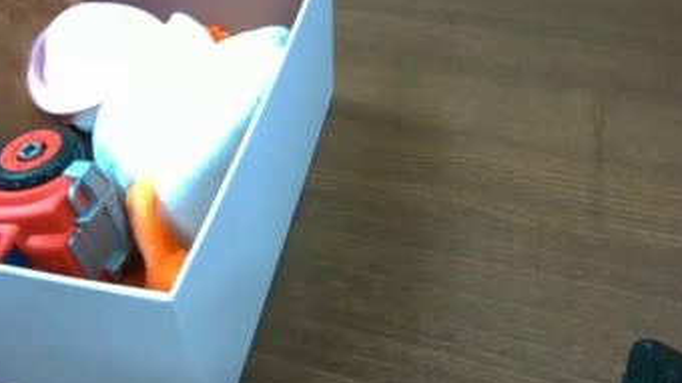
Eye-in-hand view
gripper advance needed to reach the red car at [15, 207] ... 4.5 inches
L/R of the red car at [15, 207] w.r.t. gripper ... Left
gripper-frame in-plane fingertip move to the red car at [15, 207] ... 4.0 inches left, then 1.7 inches down
